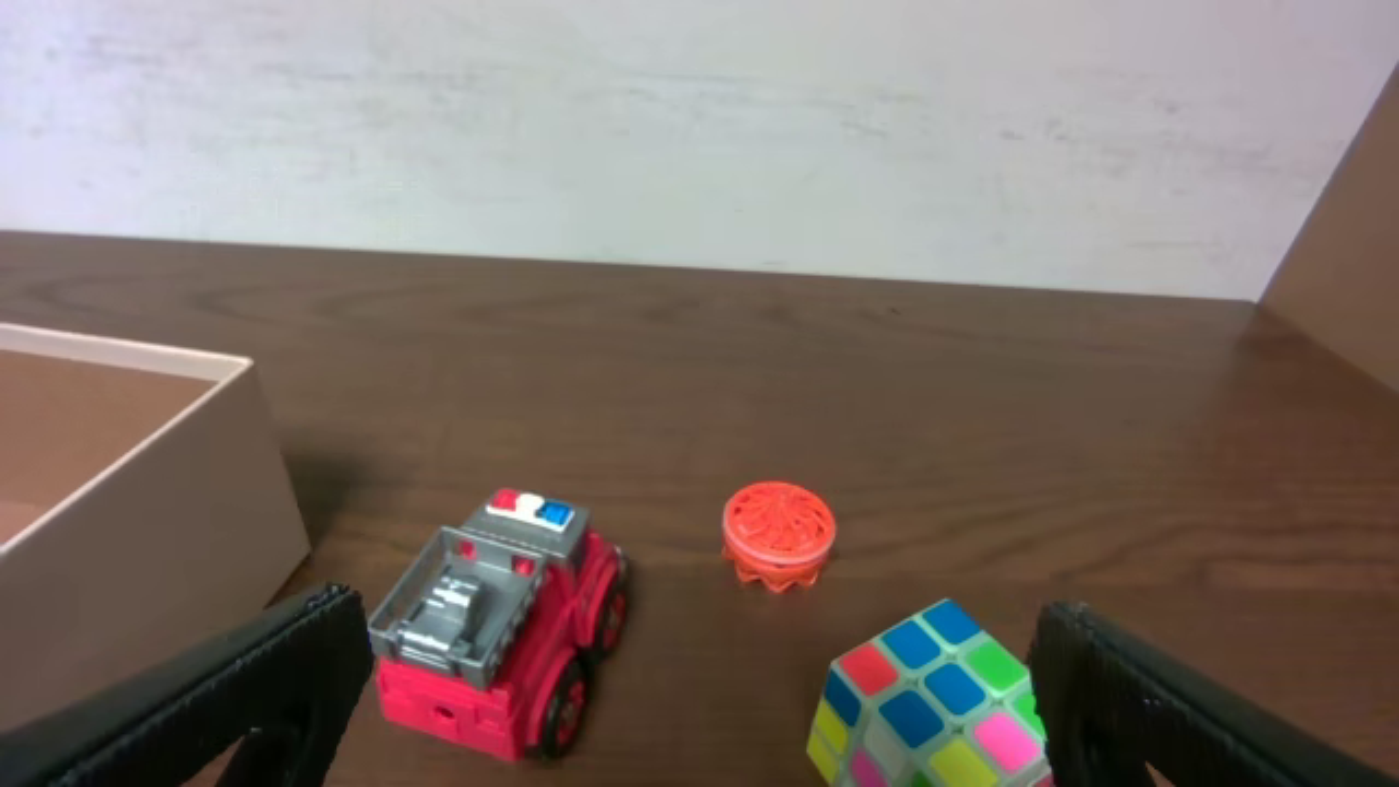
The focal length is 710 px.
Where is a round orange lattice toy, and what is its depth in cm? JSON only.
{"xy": [779, 523], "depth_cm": 32.3}
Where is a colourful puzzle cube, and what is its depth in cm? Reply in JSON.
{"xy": [925, 711], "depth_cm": 21.4}
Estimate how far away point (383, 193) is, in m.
0.566
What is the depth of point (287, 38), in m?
0.501
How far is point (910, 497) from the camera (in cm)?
38.1
